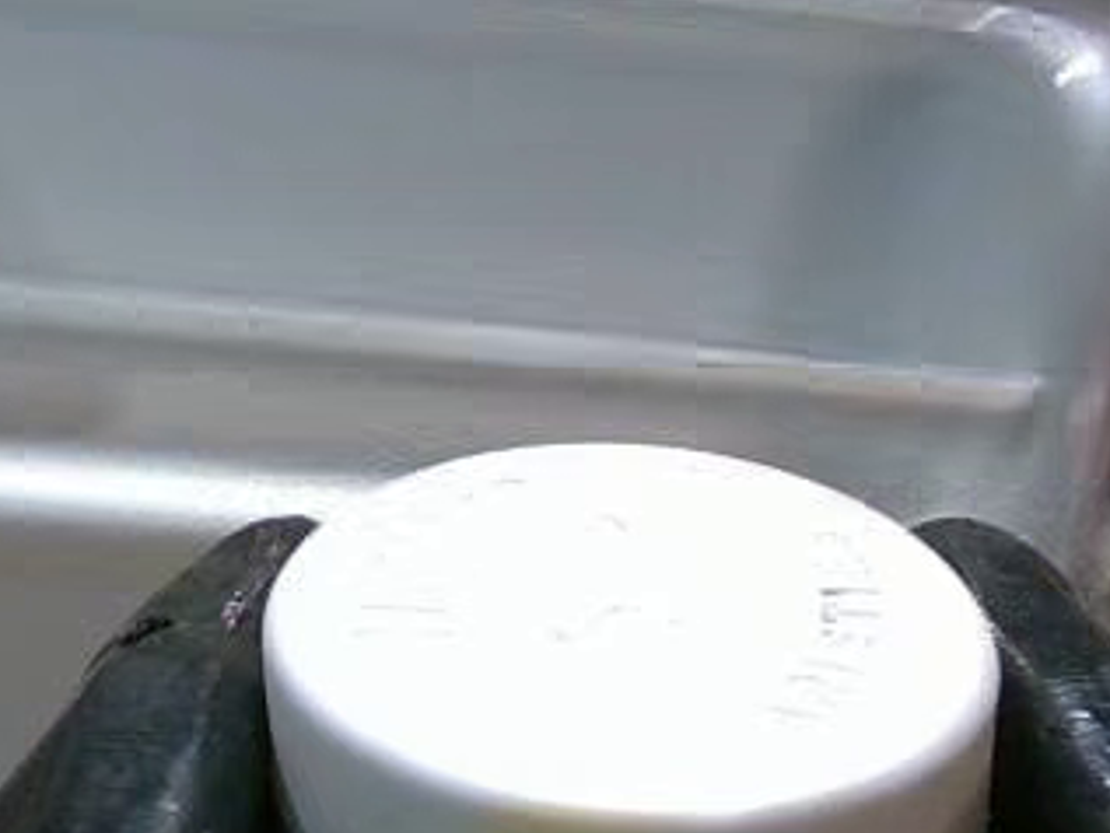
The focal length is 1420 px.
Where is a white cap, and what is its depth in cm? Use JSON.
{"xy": [632, 719], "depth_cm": 6.4}
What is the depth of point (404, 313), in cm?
37.6
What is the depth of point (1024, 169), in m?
0.330
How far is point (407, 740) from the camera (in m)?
0.063
